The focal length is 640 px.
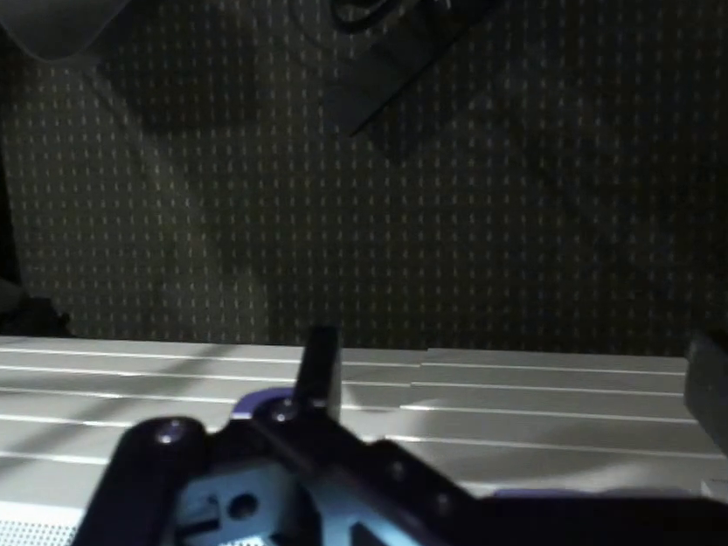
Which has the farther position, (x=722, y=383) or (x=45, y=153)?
(x=45, y=153)

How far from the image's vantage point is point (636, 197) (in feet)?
2.914

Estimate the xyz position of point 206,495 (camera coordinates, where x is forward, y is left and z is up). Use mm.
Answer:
(110, 27, -38)

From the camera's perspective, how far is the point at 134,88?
1057mm

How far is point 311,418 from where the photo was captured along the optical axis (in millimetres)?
115

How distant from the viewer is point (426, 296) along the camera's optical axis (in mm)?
987

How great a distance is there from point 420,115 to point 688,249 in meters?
0.428

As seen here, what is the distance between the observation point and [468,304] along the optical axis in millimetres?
971

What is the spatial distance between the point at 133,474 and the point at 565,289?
35.28 inches

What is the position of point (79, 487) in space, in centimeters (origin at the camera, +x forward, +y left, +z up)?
(47.8, 20.6, -15.6)

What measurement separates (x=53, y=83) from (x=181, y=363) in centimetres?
59.3

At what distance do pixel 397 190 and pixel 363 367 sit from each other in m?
0.329

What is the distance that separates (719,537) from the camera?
0.085m

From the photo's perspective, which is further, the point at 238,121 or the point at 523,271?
the point at 238,121

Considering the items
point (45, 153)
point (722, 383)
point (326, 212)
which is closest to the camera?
point (722, 383)

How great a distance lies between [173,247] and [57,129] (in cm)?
27.9

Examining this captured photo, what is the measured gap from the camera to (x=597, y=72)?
0.880 m

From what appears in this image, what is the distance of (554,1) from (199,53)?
542 mm

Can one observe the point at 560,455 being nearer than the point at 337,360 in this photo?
No

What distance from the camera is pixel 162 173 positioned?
3.500ft

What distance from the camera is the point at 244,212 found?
1041 millimetres

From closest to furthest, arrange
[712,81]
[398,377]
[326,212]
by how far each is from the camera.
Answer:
1. [398,377]
2. [712,81]
3. [326,212]

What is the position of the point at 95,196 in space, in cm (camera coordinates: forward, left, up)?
(110.2, 44.8, 12.8)
